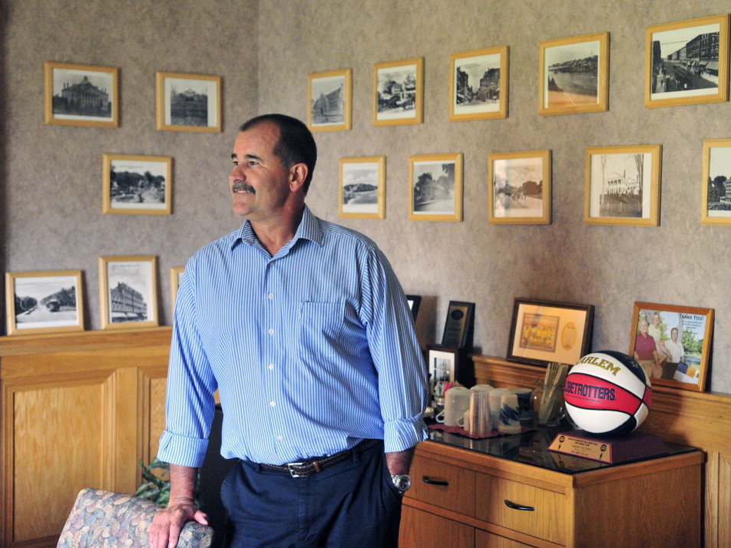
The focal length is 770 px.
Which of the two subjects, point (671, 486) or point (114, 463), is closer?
point (671, 486)

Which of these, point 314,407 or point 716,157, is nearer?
point 314,407

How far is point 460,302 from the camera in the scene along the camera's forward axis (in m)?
3.32

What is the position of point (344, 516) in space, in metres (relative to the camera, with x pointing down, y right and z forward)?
(0.60, -0.05, 1.88)

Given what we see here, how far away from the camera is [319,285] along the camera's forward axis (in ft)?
6.46

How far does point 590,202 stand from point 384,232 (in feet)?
3.50

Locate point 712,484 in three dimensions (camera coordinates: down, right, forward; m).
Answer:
(0.70, 1.15, 2.54)

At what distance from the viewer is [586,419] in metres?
2.43

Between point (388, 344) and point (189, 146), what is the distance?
240 centimetres

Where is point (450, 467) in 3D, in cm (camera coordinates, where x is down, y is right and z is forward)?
(64, 28, 253)

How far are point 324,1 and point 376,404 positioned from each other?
246cm

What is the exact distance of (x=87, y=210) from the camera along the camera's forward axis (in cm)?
376

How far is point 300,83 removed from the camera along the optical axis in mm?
3937

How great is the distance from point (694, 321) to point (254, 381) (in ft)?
5.10

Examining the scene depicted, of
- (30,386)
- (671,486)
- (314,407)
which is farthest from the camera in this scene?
(30,386)

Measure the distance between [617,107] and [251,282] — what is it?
1588 mm

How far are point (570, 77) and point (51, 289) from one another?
2.54 metres

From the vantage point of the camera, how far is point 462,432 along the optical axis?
2678 mm

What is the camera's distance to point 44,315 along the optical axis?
363cm

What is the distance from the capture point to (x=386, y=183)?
3610mm

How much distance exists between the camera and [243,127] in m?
2.04

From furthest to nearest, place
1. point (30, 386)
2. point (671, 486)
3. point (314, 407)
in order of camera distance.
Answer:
point (30, 386)
point (671, 486)
point (314, 407)
